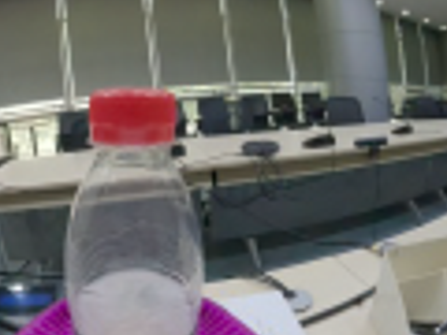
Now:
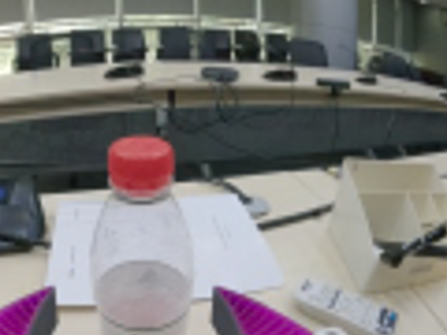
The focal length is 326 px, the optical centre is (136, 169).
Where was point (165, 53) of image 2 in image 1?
[205, 125]
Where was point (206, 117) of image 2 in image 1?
[249, 191]
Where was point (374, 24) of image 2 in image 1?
[402, 63]
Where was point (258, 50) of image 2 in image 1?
[296, 112]
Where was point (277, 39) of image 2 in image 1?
[312, 98]
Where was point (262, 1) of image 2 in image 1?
[294, 60]
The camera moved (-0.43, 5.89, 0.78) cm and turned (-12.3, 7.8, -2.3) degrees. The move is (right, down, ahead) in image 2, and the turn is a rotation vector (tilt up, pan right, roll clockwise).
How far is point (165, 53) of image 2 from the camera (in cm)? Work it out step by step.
Same point in image 1: (205, 125)
Lens distortion: too large to triangulate
Estimated depth: about 458.2 cm
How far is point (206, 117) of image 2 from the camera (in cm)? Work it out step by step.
Same point in image 1: (249, 191)
Lens distortion: too large to triangulate
Estimated depth: about 189.4 cm
